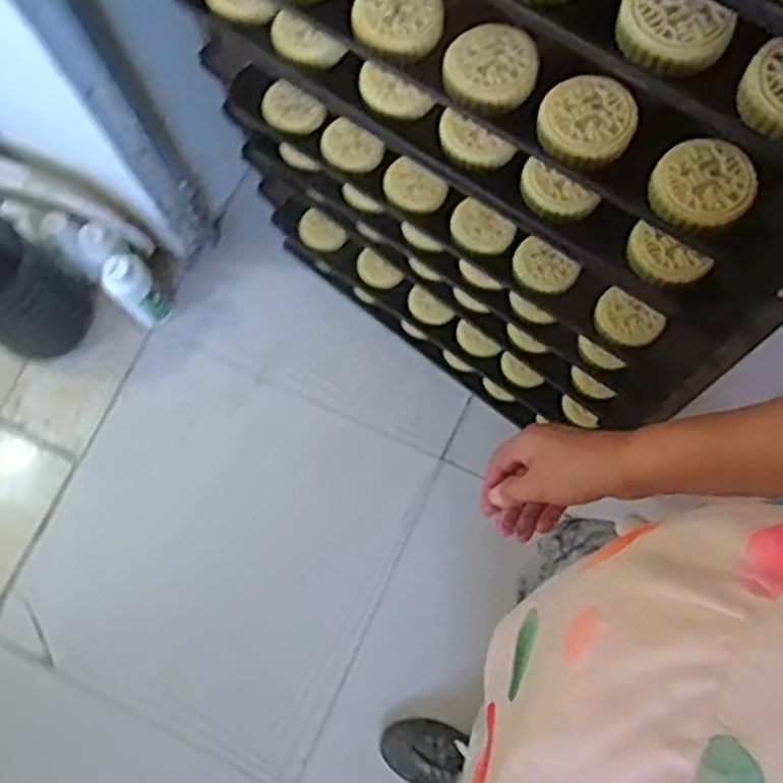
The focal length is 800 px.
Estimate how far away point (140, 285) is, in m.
1.37
